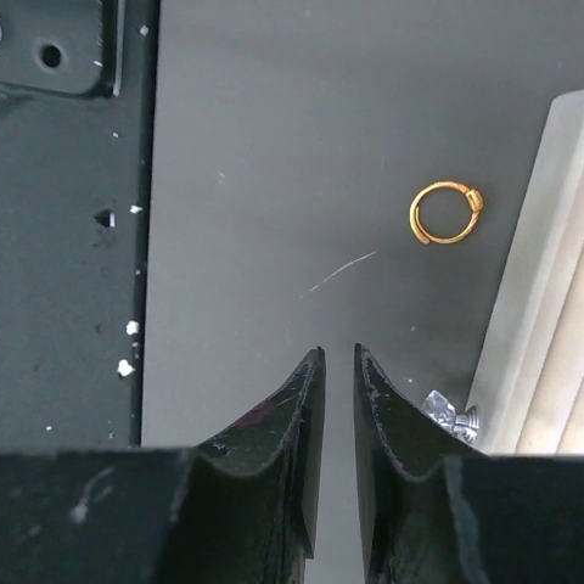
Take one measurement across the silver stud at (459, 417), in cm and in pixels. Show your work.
Actual size ~ 2.2 cm
Edges: (427, 395), (477, 430)
Apparent size = sqrt((477 - 427)**2 + (430 - 395)**2) = 61 px
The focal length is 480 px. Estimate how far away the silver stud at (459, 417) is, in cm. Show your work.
Distance = focal length * actual size / apparent size = 480 * 2.2 / 61 = 17.3 cm
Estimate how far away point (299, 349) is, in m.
0.18
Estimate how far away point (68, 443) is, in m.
0.19
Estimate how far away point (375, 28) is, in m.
0.15
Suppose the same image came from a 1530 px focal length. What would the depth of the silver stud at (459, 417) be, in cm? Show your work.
Distance = focal length * actual size / apparent size = 1530 * 2.2 / 61 = 55.2 cm
